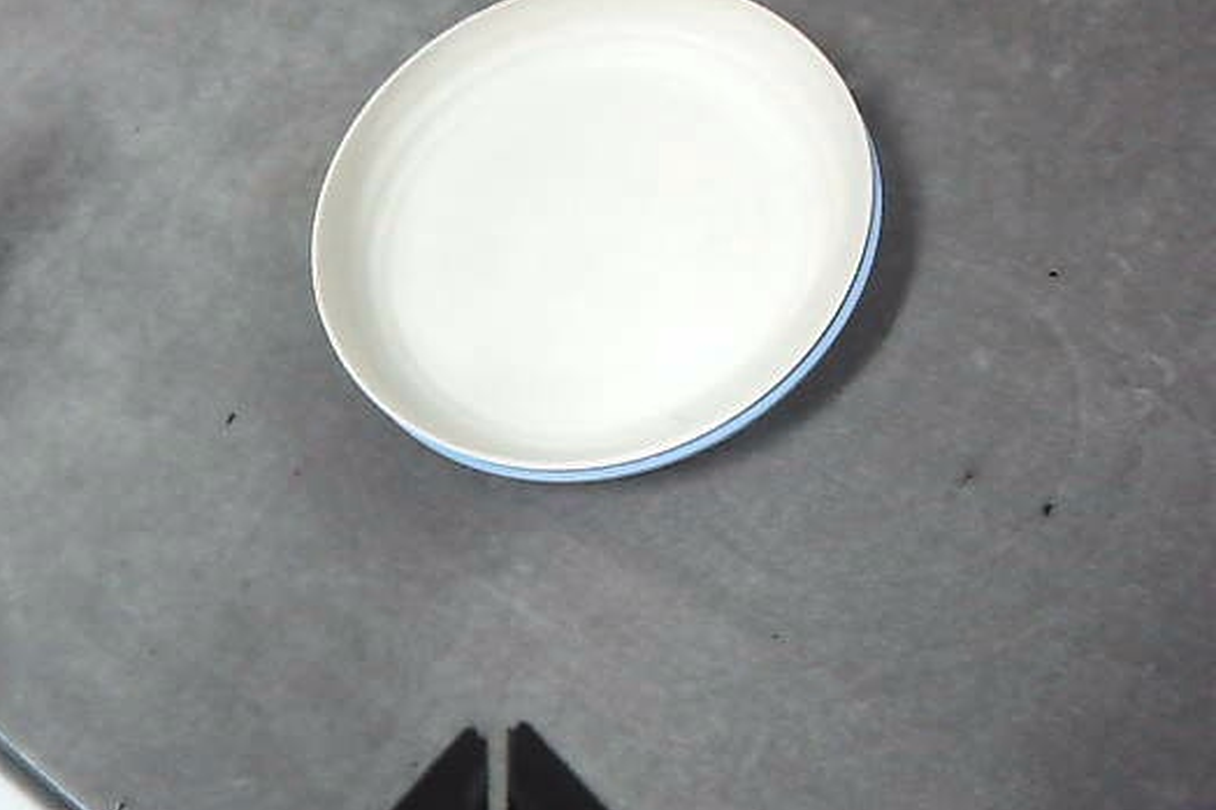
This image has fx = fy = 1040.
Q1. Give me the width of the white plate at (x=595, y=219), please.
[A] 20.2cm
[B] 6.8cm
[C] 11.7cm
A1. A

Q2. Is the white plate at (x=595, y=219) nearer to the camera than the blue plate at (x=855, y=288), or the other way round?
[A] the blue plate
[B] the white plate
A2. A

